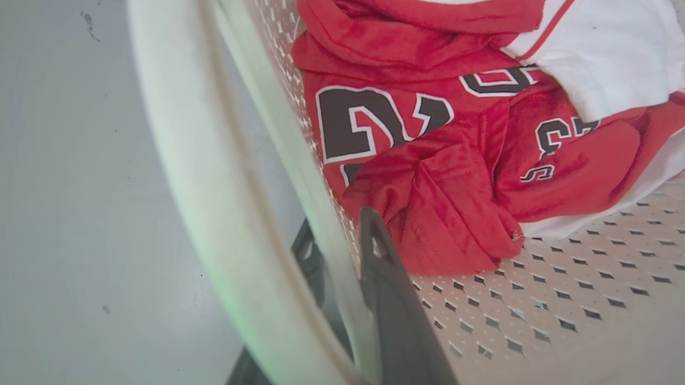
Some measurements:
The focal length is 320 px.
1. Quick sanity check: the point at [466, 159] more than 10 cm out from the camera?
yes
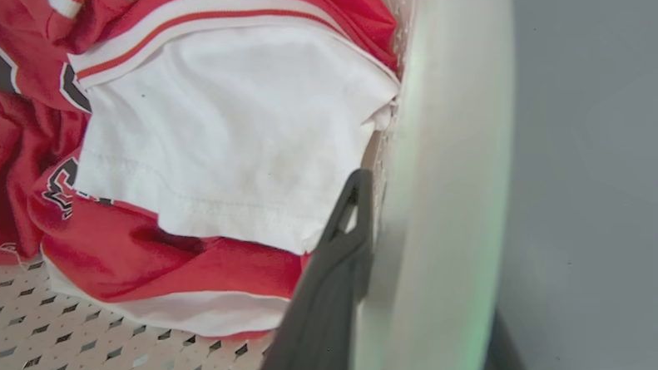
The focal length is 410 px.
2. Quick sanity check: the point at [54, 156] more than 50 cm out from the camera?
no
